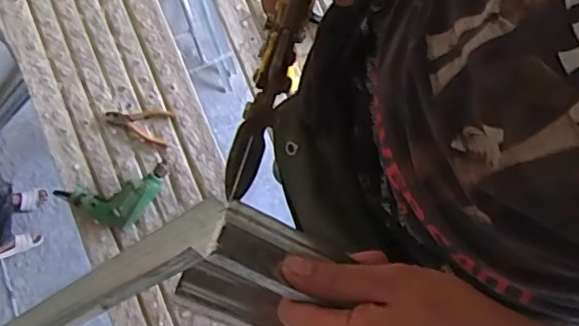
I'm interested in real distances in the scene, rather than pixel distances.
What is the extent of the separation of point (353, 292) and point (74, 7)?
60.57 inches

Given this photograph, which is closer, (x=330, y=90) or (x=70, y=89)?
(x=330, y=90)

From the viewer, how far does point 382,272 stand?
12.17 inches

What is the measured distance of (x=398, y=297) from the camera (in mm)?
298

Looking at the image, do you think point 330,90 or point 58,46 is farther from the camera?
point 58,46

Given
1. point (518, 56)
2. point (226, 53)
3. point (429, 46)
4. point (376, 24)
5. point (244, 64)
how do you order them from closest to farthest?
point (518, 56) < point (429, 46) < point (376, 24) < point (244, 64) < point (226, 53)

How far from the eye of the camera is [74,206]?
1.473 metres

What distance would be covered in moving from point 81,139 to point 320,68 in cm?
116.8

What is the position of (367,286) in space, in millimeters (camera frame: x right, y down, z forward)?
(41, 66, 303)

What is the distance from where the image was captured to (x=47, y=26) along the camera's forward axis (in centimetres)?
158.2

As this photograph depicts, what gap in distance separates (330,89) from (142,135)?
1093mm

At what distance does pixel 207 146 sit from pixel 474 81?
1.260 metres

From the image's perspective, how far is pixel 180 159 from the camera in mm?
1488

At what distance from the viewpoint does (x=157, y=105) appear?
148.9cm

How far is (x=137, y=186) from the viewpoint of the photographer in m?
1.438

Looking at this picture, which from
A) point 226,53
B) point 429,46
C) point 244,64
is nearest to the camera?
point 429,46

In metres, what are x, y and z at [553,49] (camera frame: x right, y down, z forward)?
(0.125, -0.054, 0.275)

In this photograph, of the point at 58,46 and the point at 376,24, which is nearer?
the point at 376,24

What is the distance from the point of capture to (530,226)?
0.315 m

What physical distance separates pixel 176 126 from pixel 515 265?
123.3cm

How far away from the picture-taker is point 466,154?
32.5cm

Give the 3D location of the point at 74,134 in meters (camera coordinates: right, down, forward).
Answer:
(-0.580, -0.076, 1.519)
